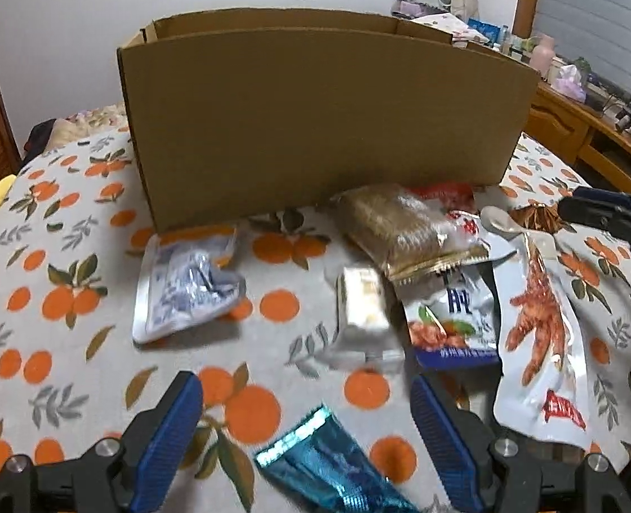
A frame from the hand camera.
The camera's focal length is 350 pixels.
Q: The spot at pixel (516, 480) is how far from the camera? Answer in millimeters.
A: roughly 56 millimetres
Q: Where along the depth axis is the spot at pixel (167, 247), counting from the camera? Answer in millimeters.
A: roughly 195 millimetres
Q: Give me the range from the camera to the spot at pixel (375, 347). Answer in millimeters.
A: roughly 155 millimetres
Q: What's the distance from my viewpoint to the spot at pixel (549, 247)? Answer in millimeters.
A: roughly 226 millimetres
